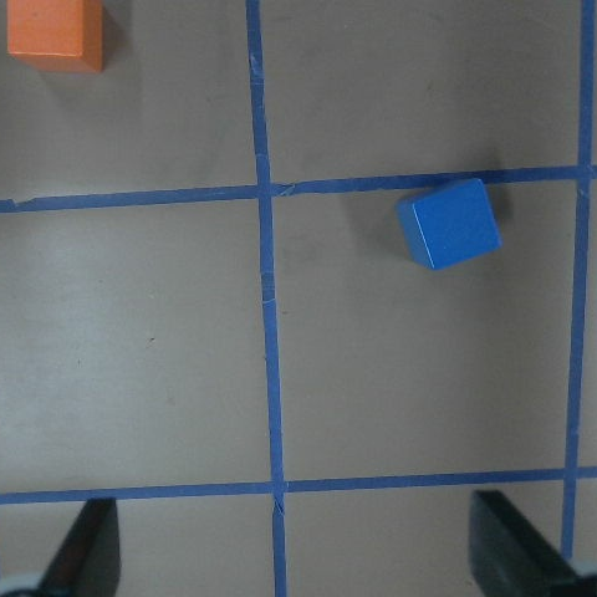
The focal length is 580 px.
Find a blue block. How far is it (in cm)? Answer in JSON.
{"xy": [448, 223], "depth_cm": 38.6}
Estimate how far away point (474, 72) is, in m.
0.416
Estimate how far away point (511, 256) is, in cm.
43.8
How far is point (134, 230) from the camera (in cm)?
43.9
